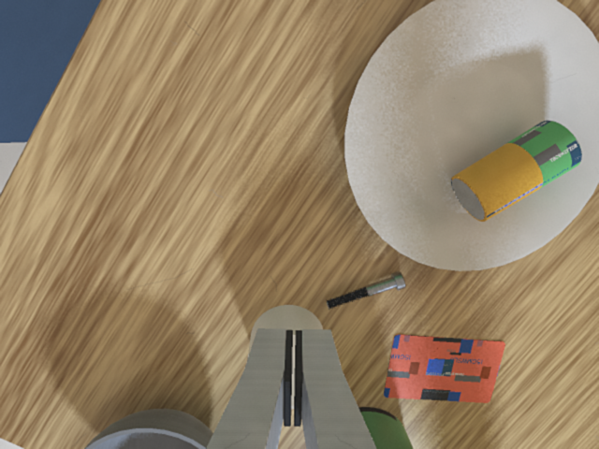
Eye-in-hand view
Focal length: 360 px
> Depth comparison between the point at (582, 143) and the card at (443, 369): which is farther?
card at (443, 369)
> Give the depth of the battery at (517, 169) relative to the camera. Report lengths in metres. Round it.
0.20
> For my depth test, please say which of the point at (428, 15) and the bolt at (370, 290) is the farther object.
bolt at (370, 290)
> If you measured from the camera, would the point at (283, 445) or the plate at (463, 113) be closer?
plate at (463, 113)
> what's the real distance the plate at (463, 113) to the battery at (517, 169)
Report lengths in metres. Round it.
0.05
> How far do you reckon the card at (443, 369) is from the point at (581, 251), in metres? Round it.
0.13
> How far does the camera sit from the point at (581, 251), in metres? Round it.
0.26
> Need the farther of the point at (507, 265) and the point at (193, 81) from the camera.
point at (507, 265)
